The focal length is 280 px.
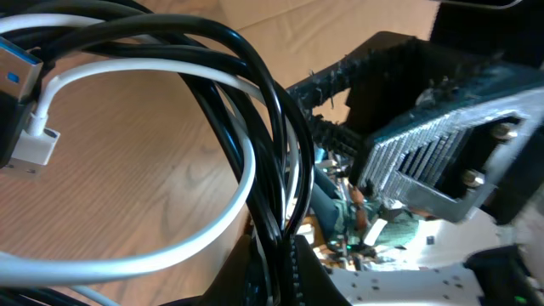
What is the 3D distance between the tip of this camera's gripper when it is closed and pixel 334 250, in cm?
189.8

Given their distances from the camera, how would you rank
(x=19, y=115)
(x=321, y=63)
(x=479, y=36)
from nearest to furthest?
(x=19, y=115) < (x=479, y=36) < (x=321, y=63)

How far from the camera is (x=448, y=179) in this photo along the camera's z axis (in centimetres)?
11.1

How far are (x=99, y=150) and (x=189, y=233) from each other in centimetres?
17.5

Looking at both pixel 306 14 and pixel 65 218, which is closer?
pixel 65 218

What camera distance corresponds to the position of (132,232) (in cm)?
30.7

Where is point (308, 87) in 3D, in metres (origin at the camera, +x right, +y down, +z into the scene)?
(0.014, -0.027, 0.116)

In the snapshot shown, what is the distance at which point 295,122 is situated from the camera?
0.099 meters

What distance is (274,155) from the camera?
0.095 meters

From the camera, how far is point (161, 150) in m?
0.383

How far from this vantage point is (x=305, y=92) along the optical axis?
0.116m

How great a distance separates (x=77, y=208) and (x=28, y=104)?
0.197m

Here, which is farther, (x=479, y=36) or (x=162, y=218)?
(x=162, y=218)

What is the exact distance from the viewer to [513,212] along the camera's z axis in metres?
0.118

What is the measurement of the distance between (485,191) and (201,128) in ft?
1.459

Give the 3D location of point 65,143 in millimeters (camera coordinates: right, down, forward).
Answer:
(-196, -10, 256)

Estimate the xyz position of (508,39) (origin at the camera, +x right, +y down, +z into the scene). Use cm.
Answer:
(9.9, -4.8, 11.6)

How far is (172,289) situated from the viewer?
344mm

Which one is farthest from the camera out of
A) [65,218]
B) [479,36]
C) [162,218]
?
[162,218]

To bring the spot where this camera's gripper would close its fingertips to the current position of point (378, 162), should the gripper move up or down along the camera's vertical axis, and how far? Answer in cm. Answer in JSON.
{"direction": "up", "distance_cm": 3.1}

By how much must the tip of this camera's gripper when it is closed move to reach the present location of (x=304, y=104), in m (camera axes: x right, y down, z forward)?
(0.014, -0.054, 0.022)

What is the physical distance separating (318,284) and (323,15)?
0.763 metres

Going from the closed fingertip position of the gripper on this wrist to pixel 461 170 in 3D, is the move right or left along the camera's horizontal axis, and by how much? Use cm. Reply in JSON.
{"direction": "right", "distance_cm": 7.5}

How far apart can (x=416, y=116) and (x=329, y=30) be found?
2.367ft

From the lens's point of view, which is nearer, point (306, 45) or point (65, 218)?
point (65, 218)

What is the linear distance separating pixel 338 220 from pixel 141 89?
1.658 meters

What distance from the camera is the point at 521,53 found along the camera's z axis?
0.114 meters
